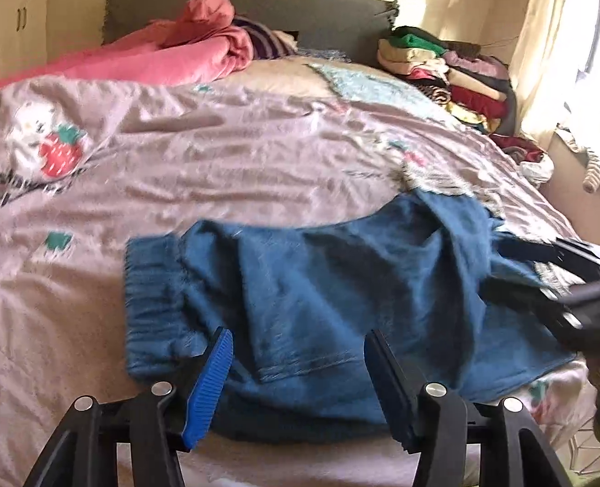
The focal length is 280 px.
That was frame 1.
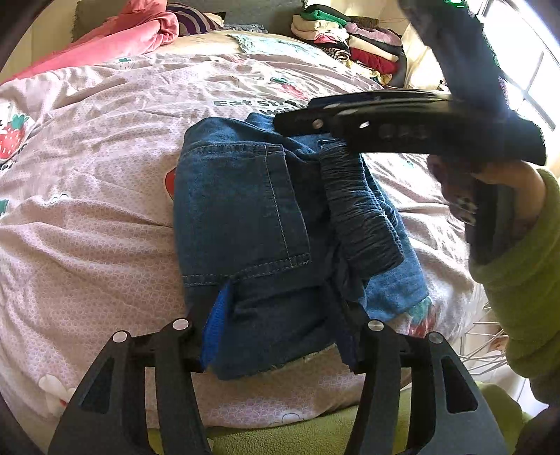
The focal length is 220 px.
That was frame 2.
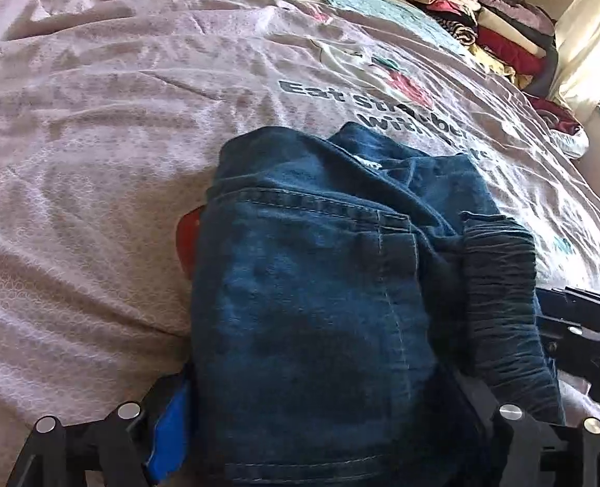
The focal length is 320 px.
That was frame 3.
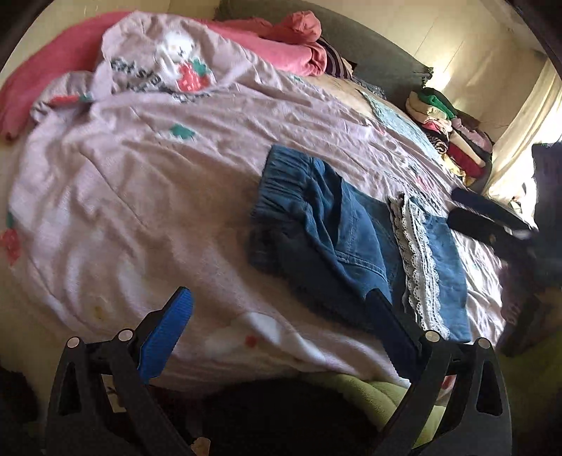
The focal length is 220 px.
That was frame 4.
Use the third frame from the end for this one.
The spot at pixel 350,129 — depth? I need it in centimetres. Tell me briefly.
Looks like 8.2 cm.
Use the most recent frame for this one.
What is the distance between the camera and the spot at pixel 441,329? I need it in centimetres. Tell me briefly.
Close to 17.5 cm.
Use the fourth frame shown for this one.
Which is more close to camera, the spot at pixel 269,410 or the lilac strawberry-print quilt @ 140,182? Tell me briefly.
Should be the spot at pixel 269,410.
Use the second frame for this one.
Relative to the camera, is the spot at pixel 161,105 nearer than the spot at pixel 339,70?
Yes
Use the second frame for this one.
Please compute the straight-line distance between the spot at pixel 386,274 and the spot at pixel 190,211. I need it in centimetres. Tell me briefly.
It's about 15.5 cm.
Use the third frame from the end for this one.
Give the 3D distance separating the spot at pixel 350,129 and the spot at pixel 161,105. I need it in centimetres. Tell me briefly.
Roughly 26.7 cm.
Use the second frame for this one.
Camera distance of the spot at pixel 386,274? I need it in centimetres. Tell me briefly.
I'd estimate 15.8 cm.
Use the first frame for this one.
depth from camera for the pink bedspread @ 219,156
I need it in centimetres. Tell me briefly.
It's roughly 33.3 cm from the lens.
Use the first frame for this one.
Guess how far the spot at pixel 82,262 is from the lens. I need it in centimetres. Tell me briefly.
19.1 cm or so.
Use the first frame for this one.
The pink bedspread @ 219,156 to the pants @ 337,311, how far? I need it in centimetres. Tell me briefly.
Close to 24.8 cm.
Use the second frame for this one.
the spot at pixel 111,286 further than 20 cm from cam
No
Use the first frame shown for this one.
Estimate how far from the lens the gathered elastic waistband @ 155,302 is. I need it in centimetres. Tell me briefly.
Around 13.2 cm.
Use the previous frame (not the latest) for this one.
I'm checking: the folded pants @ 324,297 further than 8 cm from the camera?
Yes
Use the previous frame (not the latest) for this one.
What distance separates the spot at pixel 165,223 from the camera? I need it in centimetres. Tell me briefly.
Maybe 13.6 cm.
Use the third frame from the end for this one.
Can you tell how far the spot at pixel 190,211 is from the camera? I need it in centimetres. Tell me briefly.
That's 12.6 cm.
